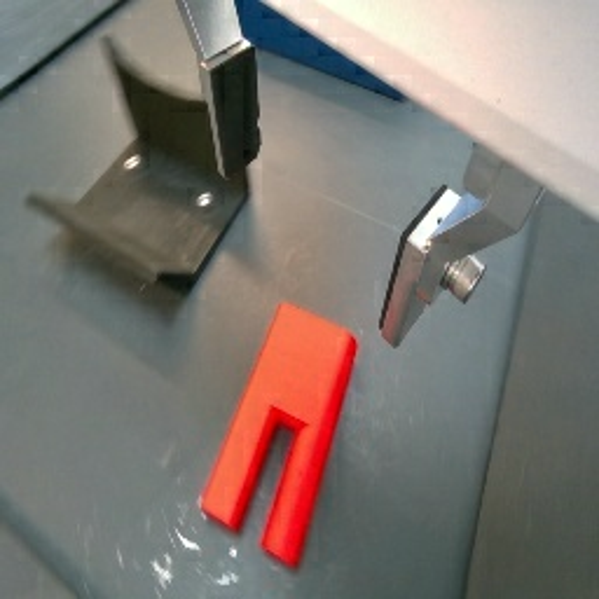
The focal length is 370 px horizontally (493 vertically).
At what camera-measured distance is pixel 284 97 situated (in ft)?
1.181

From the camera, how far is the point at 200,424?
21.8cm

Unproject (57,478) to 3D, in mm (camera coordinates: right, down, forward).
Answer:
(-135, 77, 207)

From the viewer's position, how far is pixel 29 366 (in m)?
0.239

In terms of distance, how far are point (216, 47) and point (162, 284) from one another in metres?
0.161

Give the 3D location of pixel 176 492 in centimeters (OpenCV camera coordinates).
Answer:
(-6.4, 8.1, 20.2)

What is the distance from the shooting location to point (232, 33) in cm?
13.2

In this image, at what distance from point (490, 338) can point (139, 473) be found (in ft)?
0.742

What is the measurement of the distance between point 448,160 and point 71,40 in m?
0.424

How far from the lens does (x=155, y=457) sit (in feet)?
0.691

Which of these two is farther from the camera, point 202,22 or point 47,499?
point 47,499

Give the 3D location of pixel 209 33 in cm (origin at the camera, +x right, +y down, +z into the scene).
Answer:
(-3.0, -7.1, 12.9)

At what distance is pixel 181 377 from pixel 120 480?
5.5cm

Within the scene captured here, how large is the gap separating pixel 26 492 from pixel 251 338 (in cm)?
14.3

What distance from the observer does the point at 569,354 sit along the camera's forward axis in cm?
19.6

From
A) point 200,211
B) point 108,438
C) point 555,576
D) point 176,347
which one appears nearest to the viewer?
point 555,576

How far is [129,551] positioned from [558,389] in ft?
0.766

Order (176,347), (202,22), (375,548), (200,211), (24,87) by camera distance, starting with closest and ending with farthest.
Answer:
(202,22) → (375,548) → (176,347) → (200,211) → (24,87)

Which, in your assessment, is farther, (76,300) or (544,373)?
(76,300)

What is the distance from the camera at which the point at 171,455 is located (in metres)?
0.211

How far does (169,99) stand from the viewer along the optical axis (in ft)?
0.900

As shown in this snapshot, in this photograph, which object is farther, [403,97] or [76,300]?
[403,97]

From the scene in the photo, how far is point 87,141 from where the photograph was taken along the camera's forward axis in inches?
13.34
